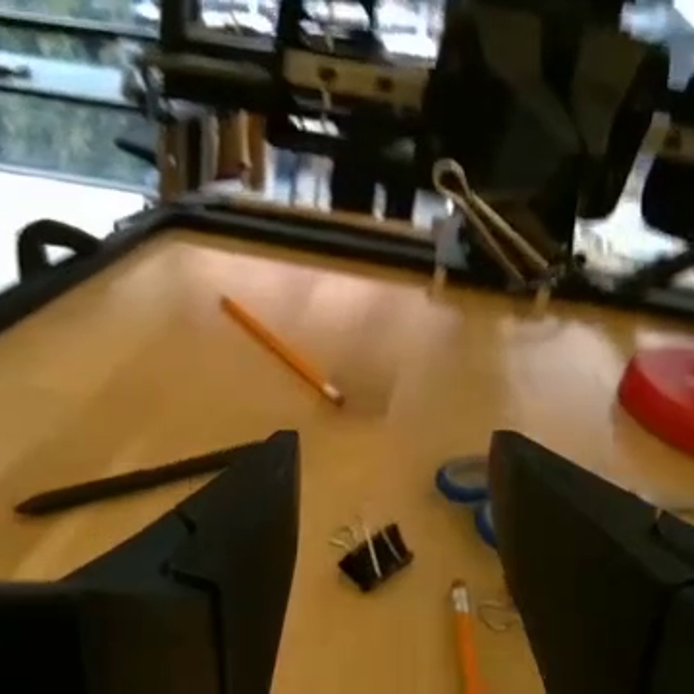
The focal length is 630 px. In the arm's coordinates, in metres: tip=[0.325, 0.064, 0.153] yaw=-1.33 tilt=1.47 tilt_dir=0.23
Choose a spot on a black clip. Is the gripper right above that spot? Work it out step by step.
Black clip: pixel (373, 556)
Going straight down, the gripper lands: below the image
Gap right in the image ≈ 0.028 m
Gap up in the image ≈ 0.134 m
Image right, in the arm's axes = (cos(yaw), sin(yaw)) = (cos(-1.33), sin(-1.33)) = (0.238, -0.971)
Image up, in the arm's axes = (-sin(yaw), cos(yaw)) = (0.971, 0.238)
Move = gap right × image right + gap up × image up = 0.028 × (0.238, -0.971) + 0.134 × (0.971, 0.238) = (0.137, 0.005) m
Goal = tip + move = (0.325, 0.064) + (0.137, 0.005) = (0.462, 0.069) m
Distance to move = √(0.137² + 0.005²) = 0.137 m
Lined up (within 0.02 m)? 0.137 ≥ 0.02, so no
